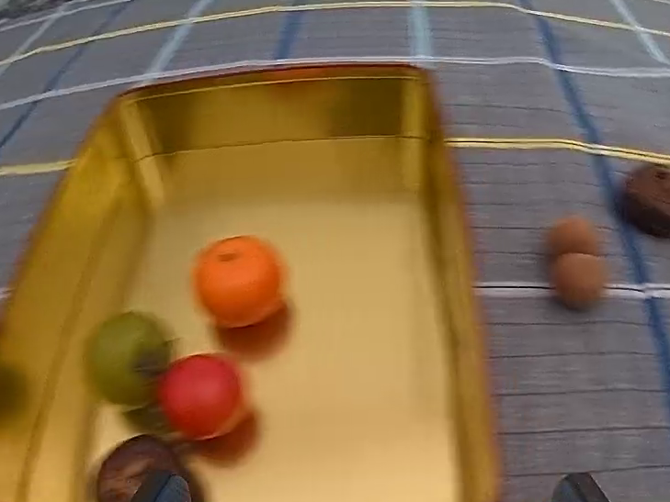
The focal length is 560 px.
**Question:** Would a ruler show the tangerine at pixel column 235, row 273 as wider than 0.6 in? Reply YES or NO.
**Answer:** YES

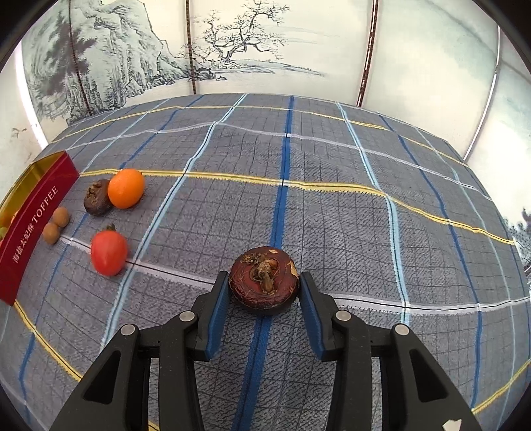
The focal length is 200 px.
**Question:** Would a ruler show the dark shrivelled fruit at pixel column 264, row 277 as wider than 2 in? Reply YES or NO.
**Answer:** NO

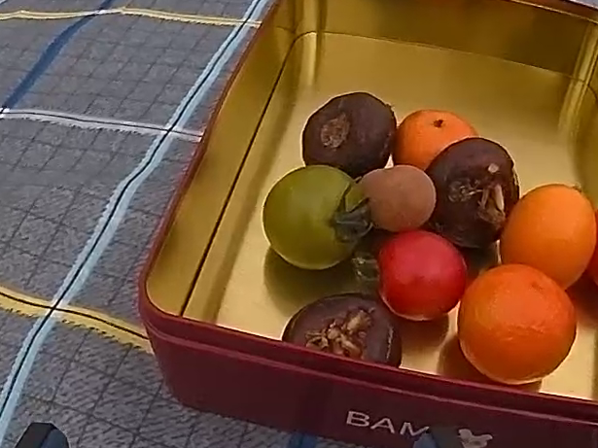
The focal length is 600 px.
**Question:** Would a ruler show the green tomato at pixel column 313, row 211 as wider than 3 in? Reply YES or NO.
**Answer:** NO

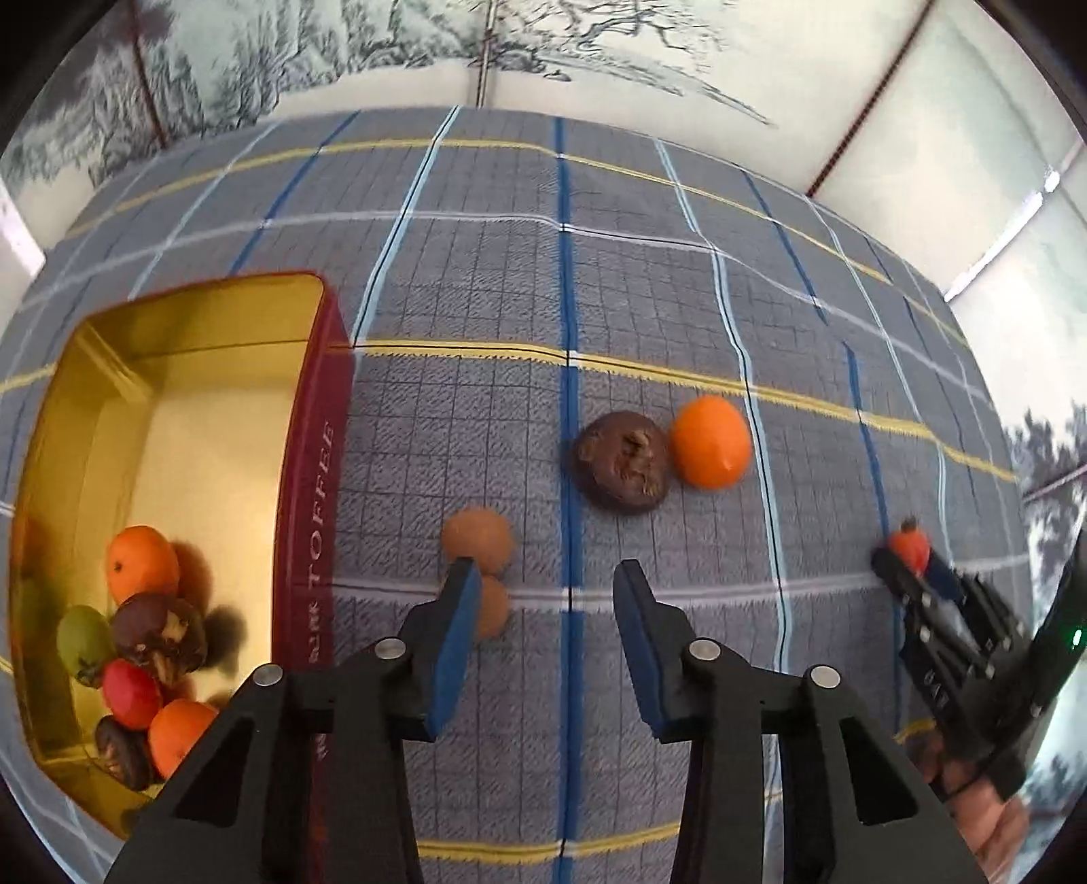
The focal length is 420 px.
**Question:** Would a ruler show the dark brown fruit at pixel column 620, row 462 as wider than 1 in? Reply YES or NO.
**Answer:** YES

